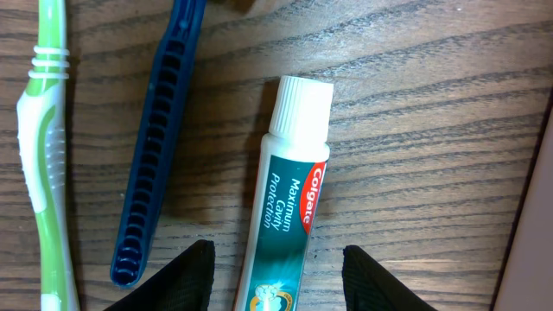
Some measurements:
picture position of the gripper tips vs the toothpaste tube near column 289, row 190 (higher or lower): lower
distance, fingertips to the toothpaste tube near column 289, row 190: 26 mm
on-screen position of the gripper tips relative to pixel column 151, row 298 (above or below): above
